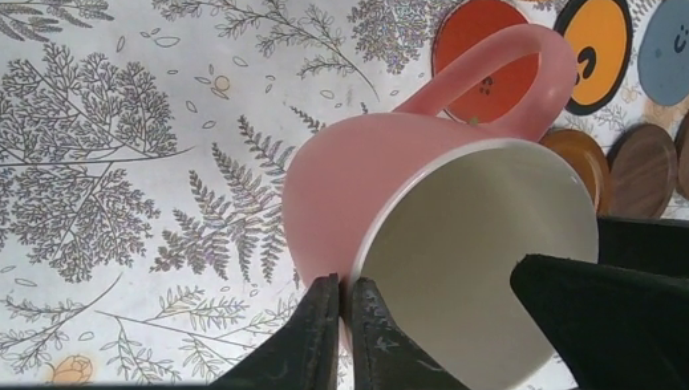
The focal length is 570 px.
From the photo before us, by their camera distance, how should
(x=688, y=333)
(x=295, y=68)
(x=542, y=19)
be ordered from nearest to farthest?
(x=688, y=333) < (x=295, y=68) < (x=542, y=19)

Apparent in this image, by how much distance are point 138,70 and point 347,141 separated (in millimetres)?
135

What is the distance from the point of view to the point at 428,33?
33.9cm

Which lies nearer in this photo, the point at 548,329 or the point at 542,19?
the point at 548,329

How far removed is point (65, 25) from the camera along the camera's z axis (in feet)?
0.82

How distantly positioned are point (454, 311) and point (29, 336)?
200 mm

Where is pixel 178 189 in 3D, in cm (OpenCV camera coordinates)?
(-8.3, -0.3, 28.6)

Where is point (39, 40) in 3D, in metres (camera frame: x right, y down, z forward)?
(-0.130, -0.066, 0.247)

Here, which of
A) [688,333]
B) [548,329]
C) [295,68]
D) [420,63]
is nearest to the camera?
[688,333]

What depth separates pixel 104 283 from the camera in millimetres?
277

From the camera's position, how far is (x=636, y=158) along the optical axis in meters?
0.45

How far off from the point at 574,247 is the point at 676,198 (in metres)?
0.39

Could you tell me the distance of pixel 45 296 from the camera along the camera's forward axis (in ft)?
0.87

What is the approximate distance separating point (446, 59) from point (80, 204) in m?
0.22

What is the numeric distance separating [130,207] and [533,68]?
26.6 centimetres

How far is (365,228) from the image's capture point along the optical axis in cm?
13.9

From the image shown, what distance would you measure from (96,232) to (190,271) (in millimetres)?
50

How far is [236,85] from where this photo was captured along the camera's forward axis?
291 millimetres

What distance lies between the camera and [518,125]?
0.16 metres

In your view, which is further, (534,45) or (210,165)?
(210,165)

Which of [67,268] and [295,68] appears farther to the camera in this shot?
[295,68]

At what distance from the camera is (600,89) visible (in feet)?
1.36

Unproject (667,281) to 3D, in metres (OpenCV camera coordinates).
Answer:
(0.077, 0.021, 0.133)
